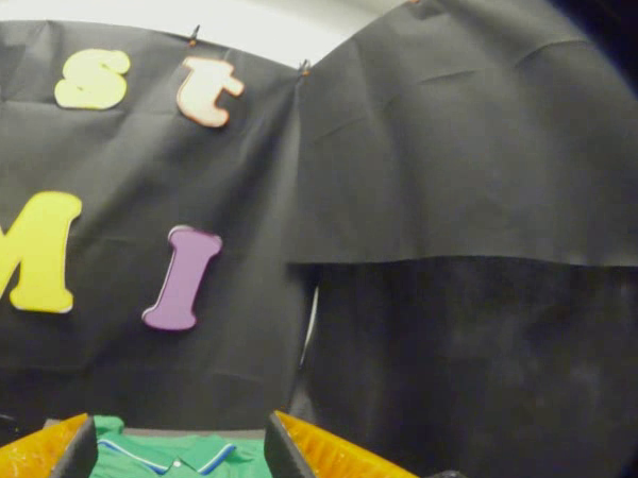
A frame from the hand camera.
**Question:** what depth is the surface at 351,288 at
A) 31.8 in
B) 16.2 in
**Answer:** A)

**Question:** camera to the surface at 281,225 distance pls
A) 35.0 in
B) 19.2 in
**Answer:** A)

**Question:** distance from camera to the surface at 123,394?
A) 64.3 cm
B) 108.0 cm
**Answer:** A)

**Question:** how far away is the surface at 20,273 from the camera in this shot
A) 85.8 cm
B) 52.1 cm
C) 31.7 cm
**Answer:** B)

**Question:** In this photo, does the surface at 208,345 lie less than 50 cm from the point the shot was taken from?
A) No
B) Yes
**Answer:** A)

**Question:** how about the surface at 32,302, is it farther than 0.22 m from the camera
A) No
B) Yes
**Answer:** B)

